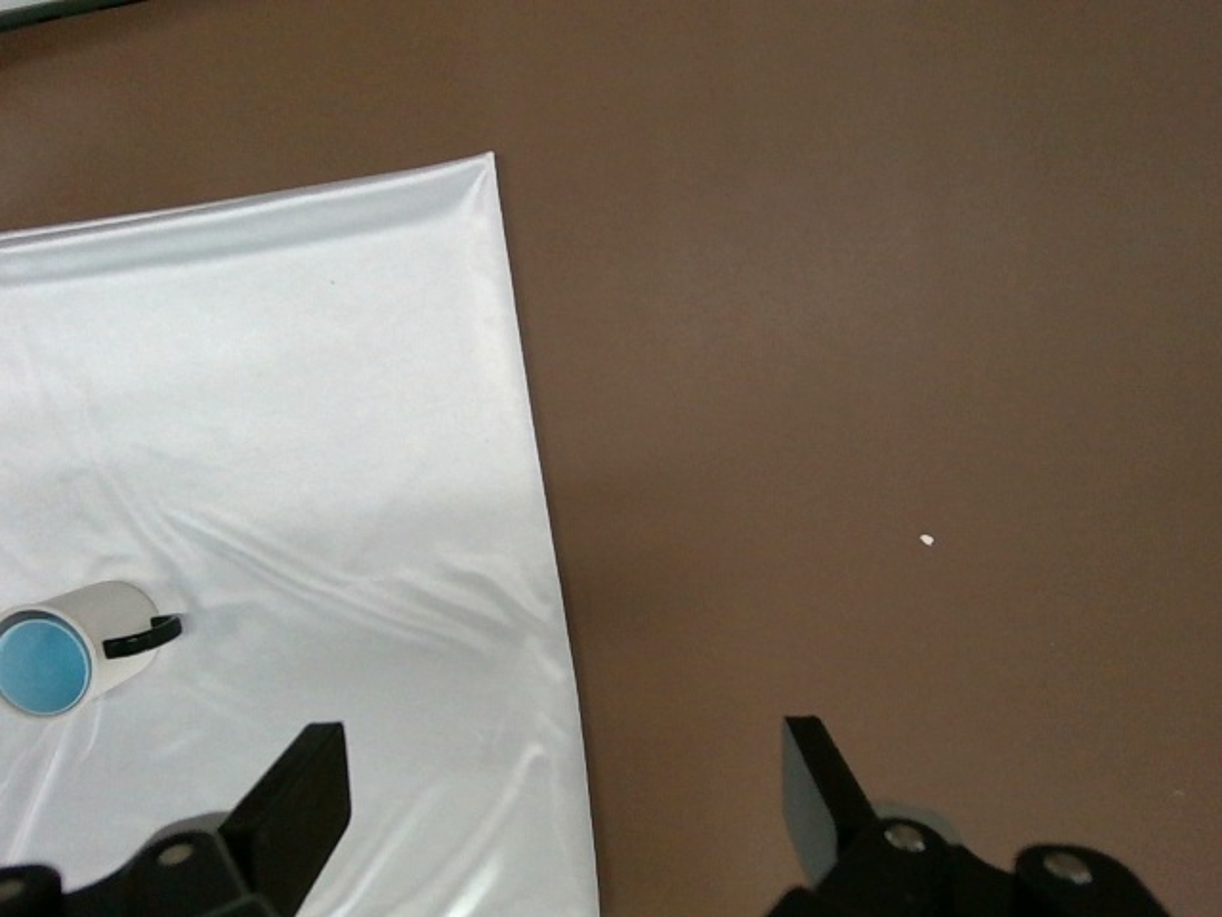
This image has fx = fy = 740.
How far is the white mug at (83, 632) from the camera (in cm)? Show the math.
Physical size ≈ 8.5 cm
Endpoints: (72, 592), (100, 693)
Size in pixels = √((100 - 72)² + (693 - 592)²) = 105 px
Depth = focal length × physical size / size in pixels = 740 × 8.5 / 105 = 59.9 cm
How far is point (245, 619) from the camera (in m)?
0.645
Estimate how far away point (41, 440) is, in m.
0.640
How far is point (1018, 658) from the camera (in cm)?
60.2
